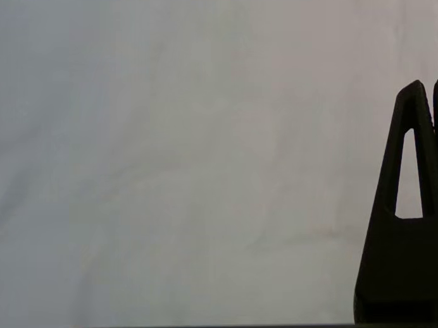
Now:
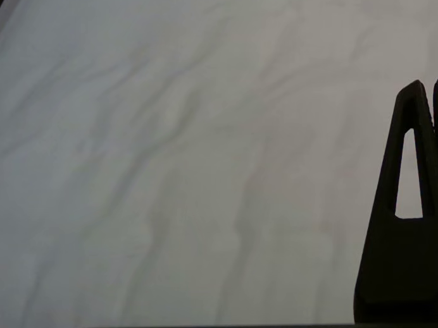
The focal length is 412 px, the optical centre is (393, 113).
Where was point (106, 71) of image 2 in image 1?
out of view
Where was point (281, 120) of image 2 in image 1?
[128, 200]
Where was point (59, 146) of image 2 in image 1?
out of view
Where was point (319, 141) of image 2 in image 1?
[165, 223]
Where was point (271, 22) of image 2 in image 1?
[122, 88]
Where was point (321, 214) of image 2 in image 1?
[162, 296]
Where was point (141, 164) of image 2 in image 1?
out of view
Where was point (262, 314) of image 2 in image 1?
out of view
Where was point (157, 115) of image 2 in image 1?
out of view
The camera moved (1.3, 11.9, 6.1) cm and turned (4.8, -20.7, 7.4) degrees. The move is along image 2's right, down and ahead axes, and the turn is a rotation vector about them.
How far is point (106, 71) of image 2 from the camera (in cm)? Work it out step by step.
In image 1: out of view, so can't triangulate
Estimated depth ≈ 35.5 cm
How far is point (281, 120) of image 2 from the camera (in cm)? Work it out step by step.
In image 1: (128, 200)
Lens distortion: small
Without the rotation = (128, 200) rotated by (-4.8, 20.7, -7.4) degrees = (315, 243)
Parallax in y = 243 - 120 = 123 px
Pixels from centre = 243 - 113 = 130 px
Depth = (focal length · move down - pixels from centre · move ahead) / parallax = (412 · 11.9 - 130 · 6.1) / 123 = (4902.8 - 793) / 123 = 4109.8 / 123 = 33.4 cm
